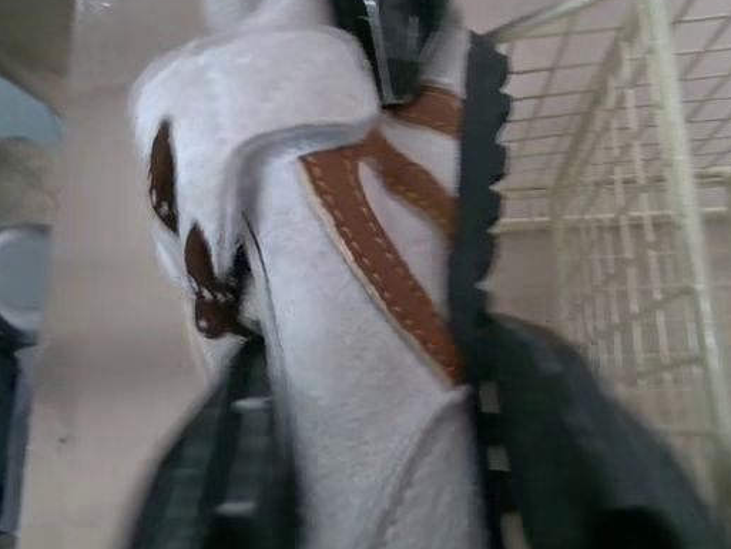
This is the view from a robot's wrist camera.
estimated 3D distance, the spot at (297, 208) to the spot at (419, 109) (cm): 4
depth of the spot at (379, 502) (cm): 7
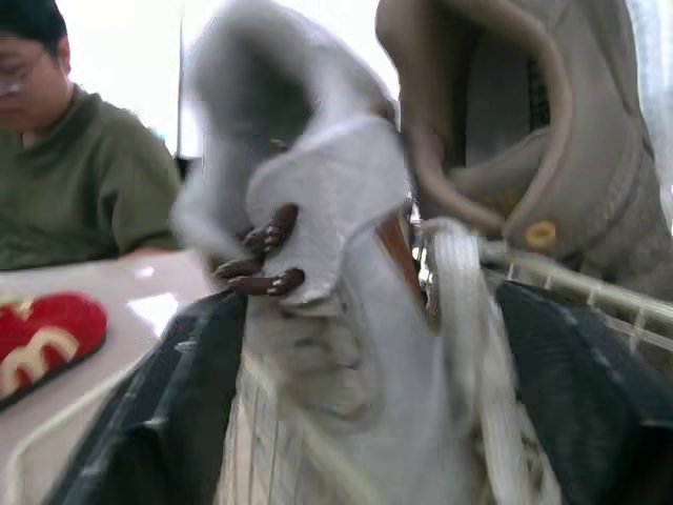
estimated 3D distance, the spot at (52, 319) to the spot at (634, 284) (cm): 37
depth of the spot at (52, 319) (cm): 32
